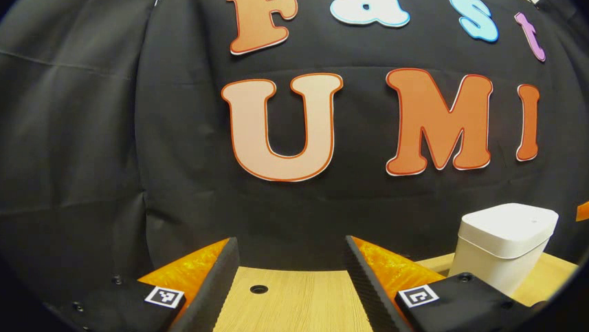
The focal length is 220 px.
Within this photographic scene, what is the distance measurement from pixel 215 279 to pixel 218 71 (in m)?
0.631

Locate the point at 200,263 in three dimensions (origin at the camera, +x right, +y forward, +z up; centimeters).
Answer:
(-5.5, 11.2, -6.8)

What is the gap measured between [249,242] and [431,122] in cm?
64.8

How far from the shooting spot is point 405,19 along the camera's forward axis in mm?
439

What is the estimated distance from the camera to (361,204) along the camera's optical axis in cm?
57.3

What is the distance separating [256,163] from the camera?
58.1 cm

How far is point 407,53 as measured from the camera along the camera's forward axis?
1.535 ft

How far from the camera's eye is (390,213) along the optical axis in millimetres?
573

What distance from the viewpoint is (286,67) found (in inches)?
20.68

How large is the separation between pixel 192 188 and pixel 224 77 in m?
0.376

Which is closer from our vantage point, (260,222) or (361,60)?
(361,60)

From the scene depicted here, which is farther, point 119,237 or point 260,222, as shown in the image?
point 260,222

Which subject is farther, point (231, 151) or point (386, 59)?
point (231, 151)

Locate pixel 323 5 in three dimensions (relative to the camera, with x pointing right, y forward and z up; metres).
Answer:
(0.088, 0.477, 0.524)

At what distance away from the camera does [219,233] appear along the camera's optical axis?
2.028ft

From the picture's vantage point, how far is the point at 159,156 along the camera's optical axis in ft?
1.729

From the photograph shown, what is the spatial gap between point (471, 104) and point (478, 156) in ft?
0.553

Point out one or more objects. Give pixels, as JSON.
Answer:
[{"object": "bin", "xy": [506, 236]}]
